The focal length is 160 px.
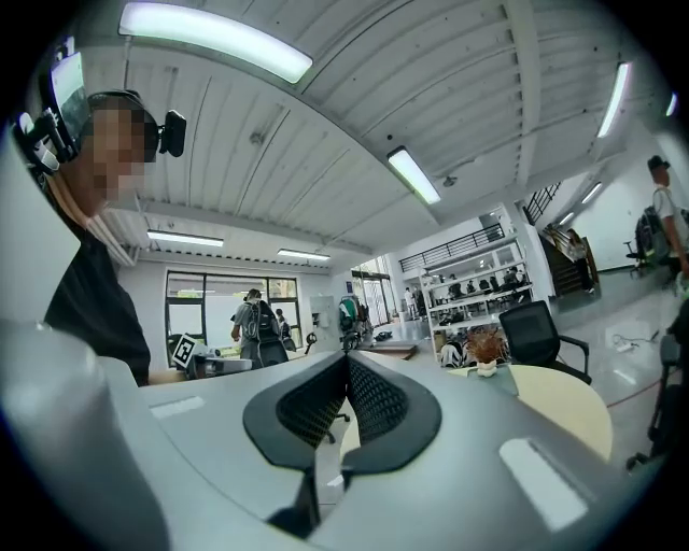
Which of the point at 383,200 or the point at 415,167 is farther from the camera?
the point at 383,200

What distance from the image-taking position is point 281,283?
4.722 m

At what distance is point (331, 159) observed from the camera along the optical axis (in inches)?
63.90

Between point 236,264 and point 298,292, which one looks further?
point 298,292

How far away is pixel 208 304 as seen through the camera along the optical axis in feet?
10.530

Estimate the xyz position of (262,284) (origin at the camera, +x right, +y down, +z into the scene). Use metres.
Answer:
(-2.387, 0.365, 4.323)

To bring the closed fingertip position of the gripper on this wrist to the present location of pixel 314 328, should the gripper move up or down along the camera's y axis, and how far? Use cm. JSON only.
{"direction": "down", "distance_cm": 154.0}

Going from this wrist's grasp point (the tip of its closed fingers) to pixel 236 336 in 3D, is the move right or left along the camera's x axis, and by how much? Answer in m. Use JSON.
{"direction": "left", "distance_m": 1.243}

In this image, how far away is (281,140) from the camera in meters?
1.271

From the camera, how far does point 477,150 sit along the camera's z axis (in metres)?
1.502

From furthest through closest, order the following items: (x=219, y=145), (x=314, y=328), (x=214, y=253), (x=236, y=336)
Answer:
1. (x=314, y=328)
2. (x=214, y=253)
3. (x=236, y=336)
4. (x=219, y=145)

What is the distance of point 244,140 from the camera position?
115.7 cm

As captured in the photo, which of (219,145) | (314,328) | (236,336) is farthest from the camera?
(314,328)

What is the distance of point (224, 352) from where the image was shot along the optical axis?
3157 mm

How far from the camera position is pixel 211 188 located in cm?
156.5

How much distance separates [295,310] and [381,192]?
407.2 centimetres

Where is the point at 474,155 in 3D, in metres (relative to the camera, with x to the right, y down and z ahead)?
(1.775, -1.612, 1.600)

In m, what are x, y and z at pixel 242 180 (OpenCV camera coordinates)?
(-1.243, -1.107, 1.613)

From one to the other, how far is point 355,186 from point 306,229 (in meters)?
1.341

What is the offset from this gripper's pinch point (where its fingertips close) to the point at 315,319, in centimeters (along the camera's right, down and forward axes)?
(-83.9, 128.7, 434.9)

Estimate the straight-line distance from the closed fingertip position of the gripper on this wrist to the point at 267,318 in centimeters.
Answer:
188.0

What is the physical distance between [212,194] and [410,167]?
2.413 meters

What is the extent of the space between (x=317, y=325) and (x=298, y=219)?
3.003 m

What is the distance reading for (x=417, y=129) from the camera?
4.304 ft

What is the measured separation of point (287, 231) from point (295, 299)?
269.5 cm

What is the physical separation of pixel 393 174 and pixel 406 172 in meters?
0.248
